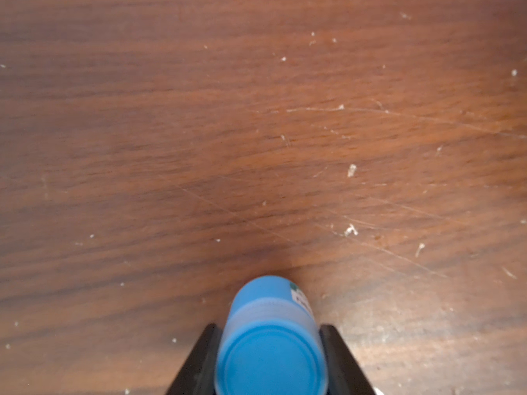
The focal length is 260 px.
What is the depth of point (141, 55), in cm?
11.0
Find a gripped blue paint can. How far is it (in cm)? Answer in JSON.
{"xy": [271, 353], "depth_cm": 7.6}
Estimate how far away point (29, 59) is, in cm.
10.9
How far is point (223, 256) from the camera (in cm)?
11.1
